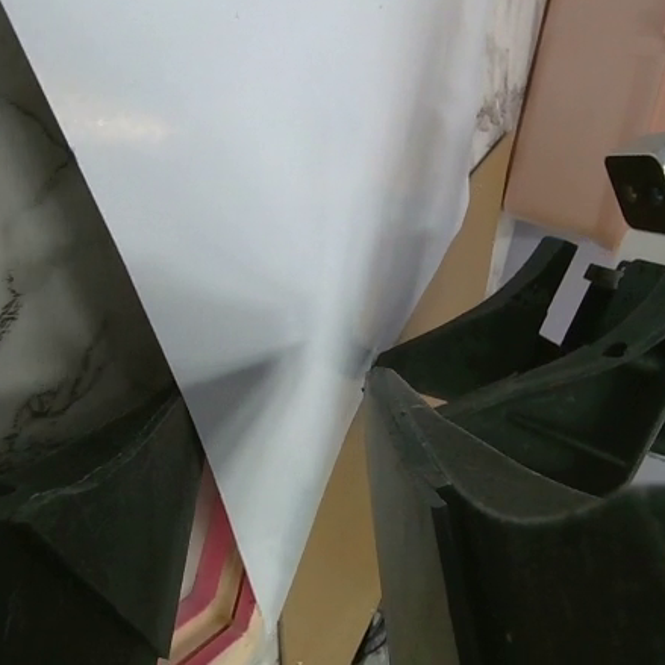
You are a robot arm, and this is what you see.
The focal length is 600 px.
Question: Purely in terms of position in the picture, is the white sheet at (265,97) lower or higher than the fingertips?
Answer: higher

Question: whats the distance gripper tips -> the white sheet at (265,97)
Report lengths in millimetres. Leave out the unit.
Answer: 76

